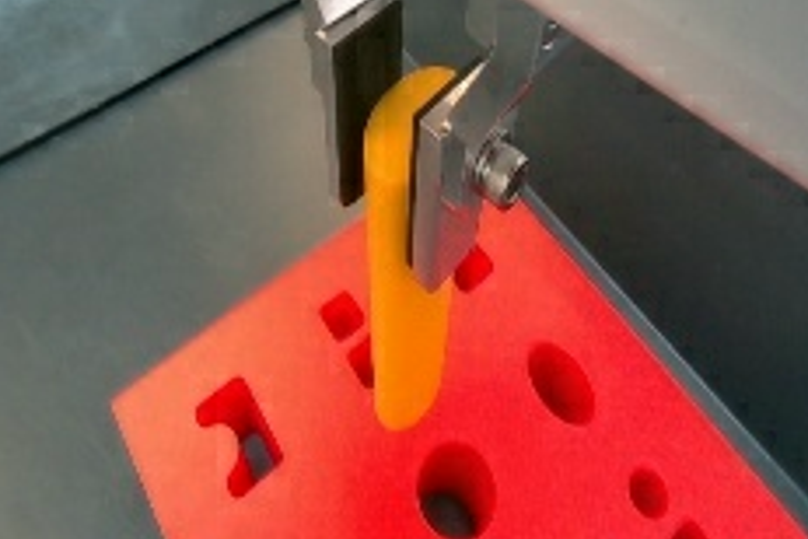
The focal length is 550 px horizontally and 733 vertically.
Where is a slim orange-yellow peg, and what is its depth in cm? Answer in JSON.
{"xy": [407, 320], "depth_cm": 18.1}
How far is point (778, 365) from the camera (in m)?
0.287
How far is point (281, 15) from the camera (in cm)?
45.8
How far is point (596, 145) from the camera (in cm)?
33.0
